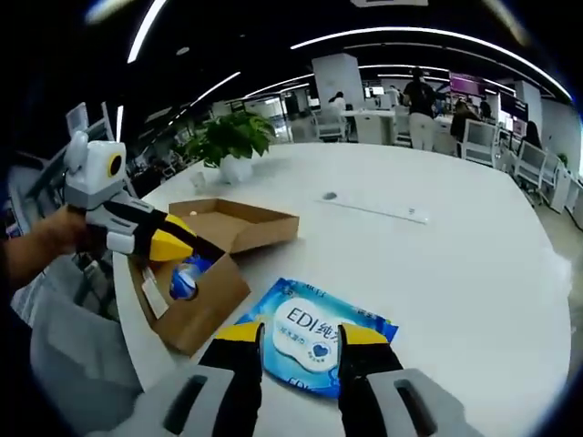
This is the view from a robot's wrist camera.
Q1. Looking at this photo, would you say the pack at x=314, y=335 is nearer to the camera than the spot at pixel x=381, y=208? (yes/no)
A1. yes

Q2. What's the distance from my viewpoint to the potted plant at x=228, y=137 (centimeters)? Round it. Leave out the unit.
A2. 60

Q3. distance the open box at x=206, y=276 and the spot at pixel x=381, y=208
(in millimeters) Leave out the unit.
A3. 381

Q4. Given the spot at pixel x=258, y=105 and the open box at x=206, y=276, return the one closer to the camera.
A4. open box at x=206, y=276

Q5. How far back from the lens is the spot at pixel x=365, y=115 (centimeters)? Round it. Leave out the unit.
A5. 244

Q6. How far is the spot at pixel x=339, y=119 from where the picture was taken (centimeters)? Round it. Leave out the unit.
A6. 272

